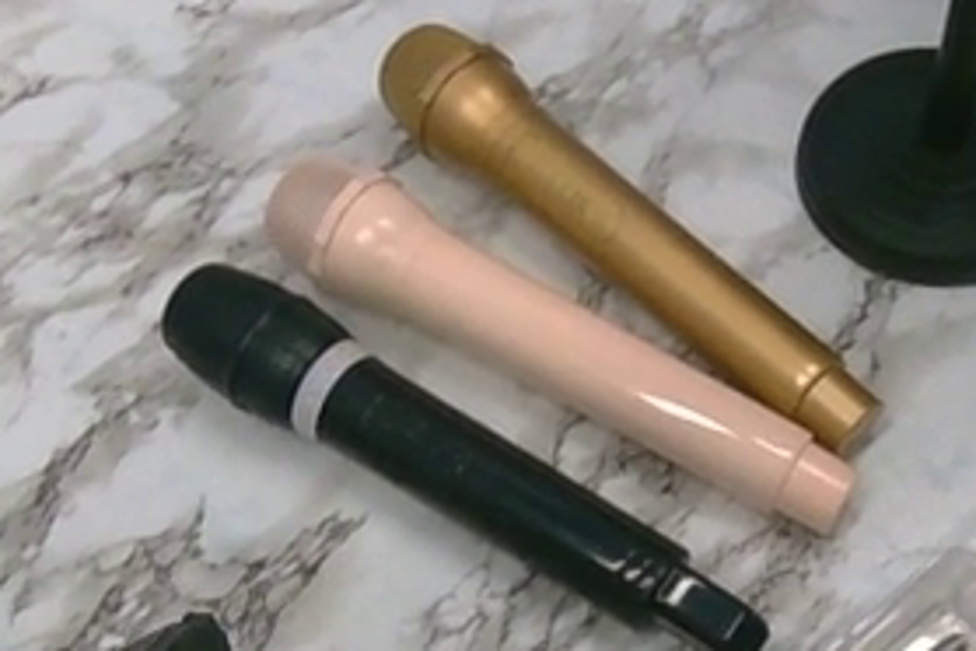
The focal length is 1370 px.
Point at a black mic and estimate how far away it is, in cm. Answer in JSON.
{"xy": [253, 337], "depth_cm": 46.4}
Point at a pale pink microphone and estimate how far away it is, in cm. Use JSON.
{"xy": [348, 229], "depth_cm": 48.4}
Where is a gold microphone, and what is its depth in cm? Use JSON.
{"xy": [456, 92], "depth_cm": 51.1}
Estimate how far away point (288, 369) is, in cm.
46.1
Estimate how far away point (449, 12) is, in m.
0.586
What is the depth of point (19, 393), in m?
0.500
